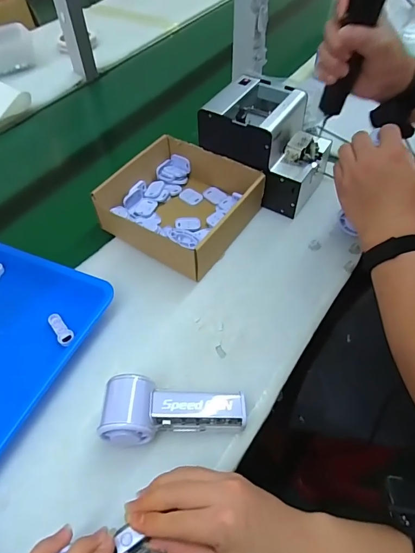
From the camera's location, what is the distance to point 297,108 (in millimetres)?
591

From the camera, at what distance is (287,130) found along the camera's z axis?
57.9 cm

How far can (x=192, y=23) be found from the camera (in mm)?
1125

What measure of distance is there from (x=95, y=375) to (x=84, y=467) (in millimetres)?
102

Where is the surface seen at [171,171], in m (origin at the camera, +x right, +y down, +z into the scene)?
(-0.062, -0.184, 0.663)

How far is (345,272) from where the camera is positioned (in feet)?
1.795

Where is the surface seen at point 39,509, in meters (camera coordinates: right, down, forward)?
(-0.170, 0.237, 0.385)

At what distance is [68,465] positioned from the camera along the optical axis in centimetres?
41.3

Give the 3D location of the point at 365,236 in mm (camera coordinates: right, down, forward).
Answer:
(189, -48, 453)

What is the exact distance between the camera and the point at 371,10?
0.454 meters

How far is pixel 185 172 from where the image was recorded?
66.3 cm

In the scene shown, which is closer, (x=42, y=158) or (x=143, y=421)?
(x=143, y=421)

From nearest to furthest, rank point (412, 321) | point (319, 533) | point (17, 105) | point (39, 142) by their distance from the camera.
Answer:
1. point (319, 533)
2. point (412, 321)
3. point (17, 105)
4. point (39, 142)

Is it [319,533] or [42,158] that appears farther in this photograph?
[42,158]

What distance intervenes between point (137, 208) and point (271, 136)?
239 millimetres

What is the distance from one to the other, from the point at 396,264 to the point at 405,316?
60 millimetres

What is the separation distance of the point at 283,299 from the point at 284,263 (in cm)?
6.5

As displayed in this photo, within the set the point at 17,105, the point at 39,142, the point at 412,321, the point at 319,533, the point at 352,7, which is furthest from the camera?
the point at 39,142

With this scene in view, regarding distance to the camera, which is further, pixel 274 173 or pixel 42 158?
pixel 42 158

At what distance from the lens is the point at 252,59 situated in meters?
0.660

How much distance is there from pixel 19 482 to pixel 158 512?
0.563ft

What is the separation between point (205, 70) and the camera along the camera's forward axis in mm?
881

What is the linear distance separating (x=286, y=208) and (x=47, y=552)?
0.518 m
